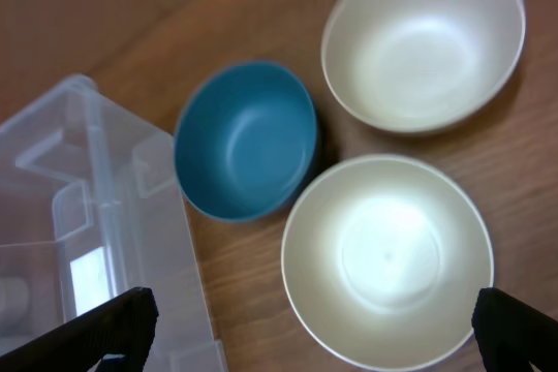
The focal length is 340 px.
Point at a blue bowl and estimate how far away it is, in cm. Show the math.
Position in the image: (247, 127)
Opposite edges: (236, 66), (254, 218)
Span in the image = √((254 - 236)² + (218 - 66)²) = 153 px
True span ≈ 16.5 cm
Depth = focal length × true span / span in the image = 340 × 16.5 / 153 = 36.7 cm
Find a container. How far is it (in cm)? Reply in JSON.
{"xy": [87, 238], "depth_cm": 48.1}
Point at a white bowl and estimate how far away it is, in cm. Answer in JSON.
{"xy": [388, 268], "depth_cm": 32.4}
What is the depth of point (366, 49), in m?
0.360
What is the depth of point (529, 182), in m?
0.292
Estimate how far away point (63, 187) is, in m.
0.513
